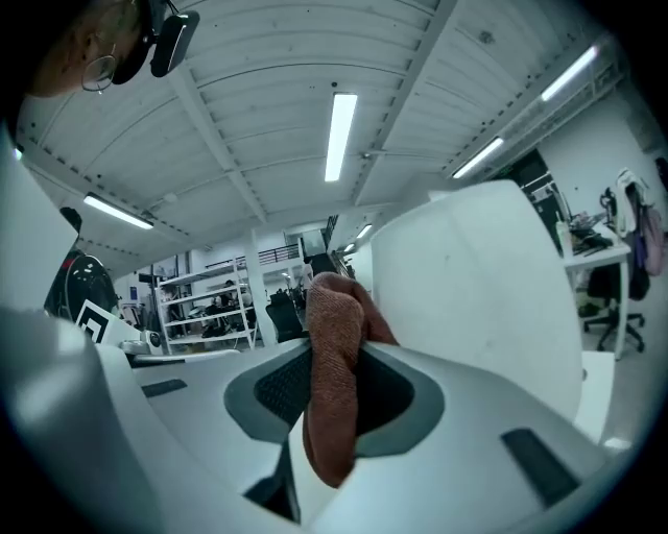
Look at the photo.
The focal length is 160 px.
further back: the spot at pixel column 397, row 183 or the spot at pixel column 312, row 164:
The spot at pixel column 397, row 183
further back: the spot at pixel column 400, row 148 or the spot at pixel column 366, row 227:
The spot at pixel column 366, row 227
further back: the spot at pixel column 365, row 170 or the spot at pixel column 386, row 198:
The spot at pixel column 386, row 198
the spot at pixel column 316, row 169 distance from viewpoint:
2.28 metres
real distance the spot at pixel column 365, row 170 to the spot at pixel column 316, row 169:
0.84 metres
